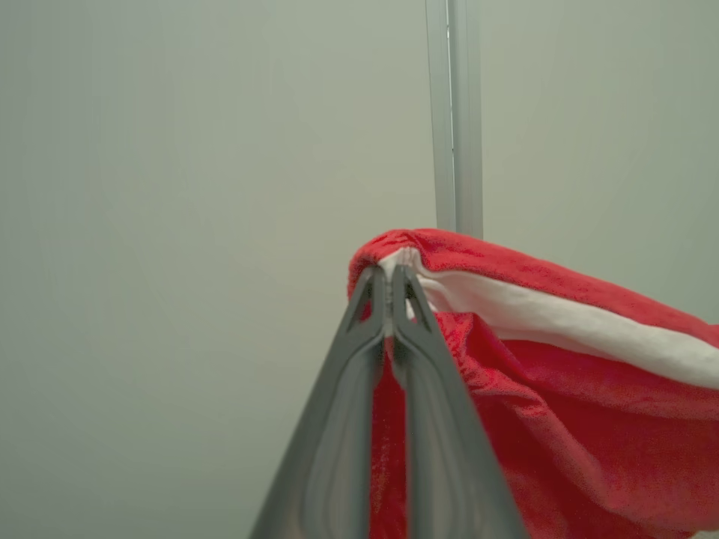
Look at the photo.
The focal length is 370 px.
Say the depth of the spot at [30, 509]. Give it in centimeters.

Approximately 41.6 centimeters.

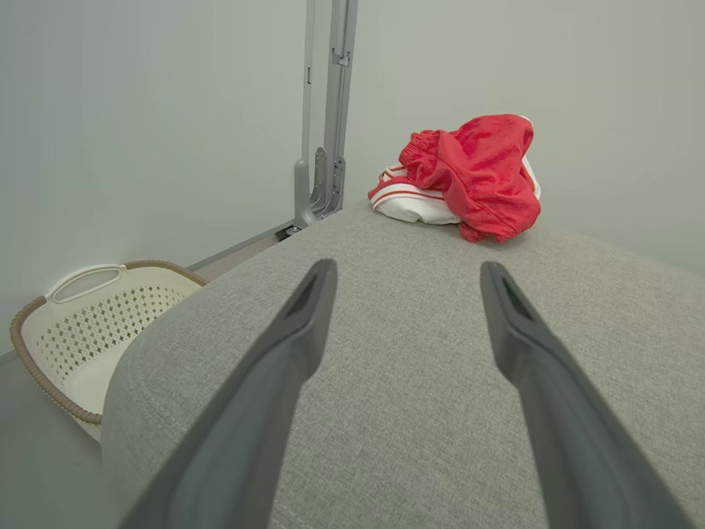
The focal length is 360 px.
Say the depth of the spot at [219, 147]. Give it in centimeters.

Approximately 72.1 centimeters.

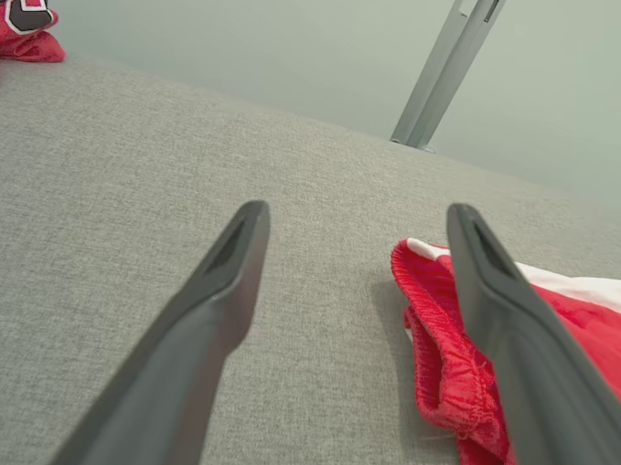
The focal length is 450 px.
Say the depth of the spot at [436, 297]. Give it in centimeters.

Approximately 23.3 centimeters.

